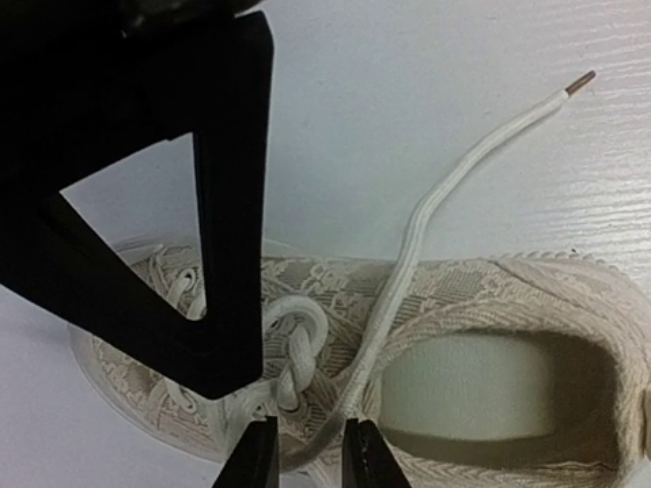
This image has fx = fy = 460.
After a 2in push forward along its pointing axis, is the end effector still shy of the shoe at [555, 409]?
No.
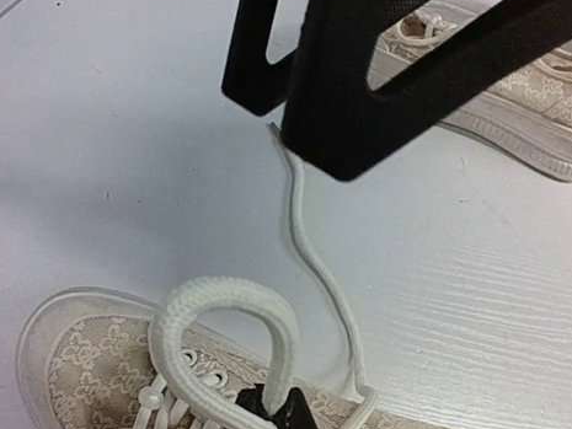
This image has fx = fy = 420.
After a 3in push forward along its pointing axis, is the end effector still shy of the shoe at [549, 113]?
Yes.
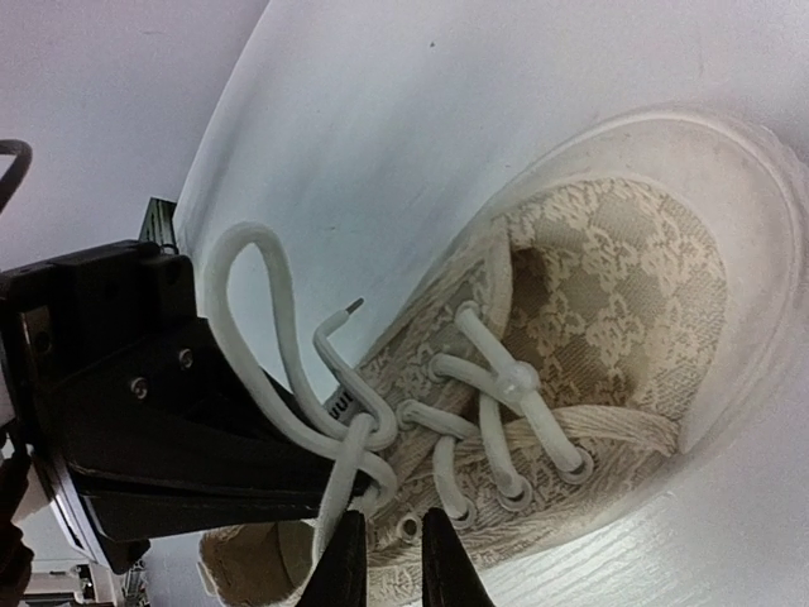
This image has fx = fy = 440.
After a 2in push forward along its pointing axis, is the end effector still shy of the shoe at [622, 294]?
No.
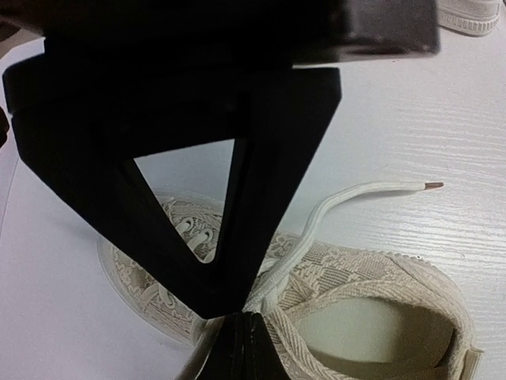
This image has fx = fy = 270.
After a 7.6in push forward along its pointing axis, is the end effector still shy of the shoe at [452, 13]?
No.
